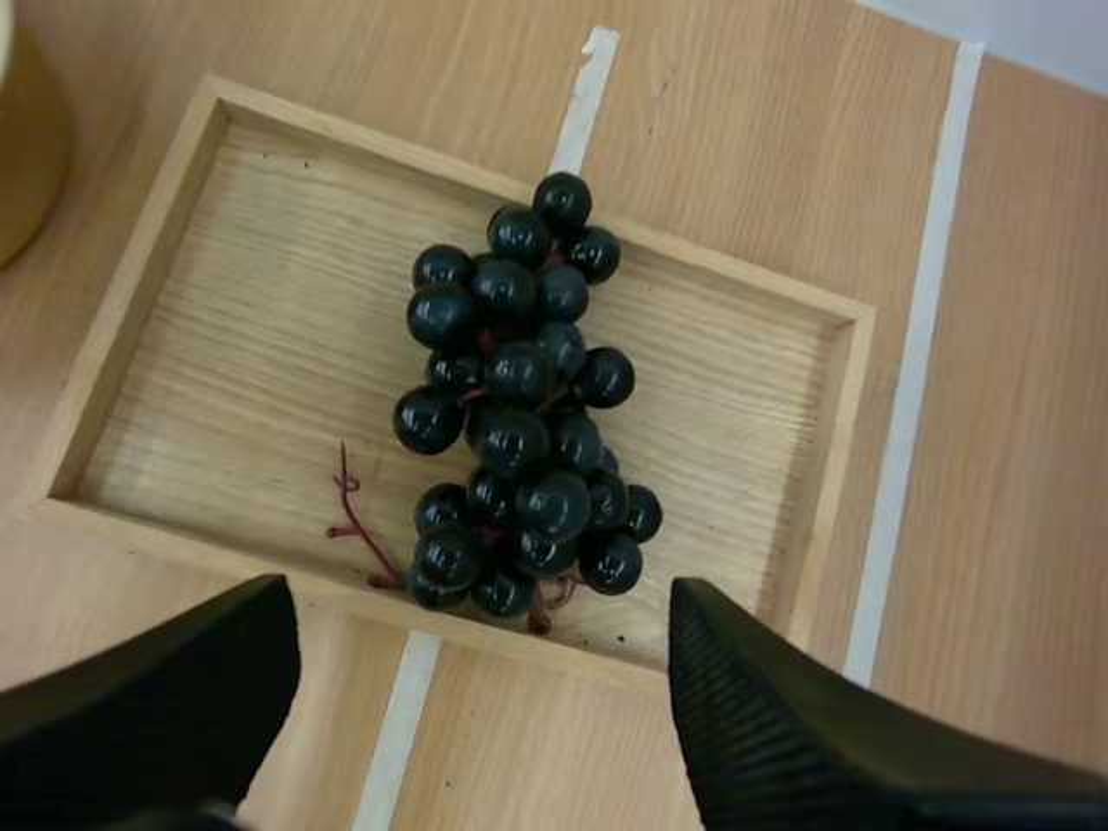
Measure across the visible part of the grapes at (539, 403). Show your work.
Physical size ≈ 7.6 cm
Opposite edges: (394, 416), (627, 396)
Size in the image = √((627 - 394)² + (416 - 396)²) = 234 px
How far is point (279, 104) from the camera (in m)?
0.23
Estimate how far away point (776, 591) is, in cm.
25.3
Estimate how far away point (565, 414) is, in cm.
20.3
